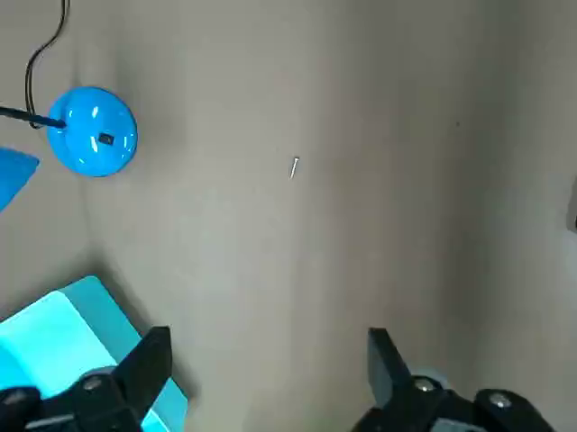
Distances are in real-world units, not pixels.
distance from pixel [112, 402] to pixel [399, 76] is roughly 59 cm
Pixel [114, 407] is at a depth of 8 cm.
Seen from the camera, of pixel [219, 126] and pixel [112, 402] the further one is pixel [219, 126].
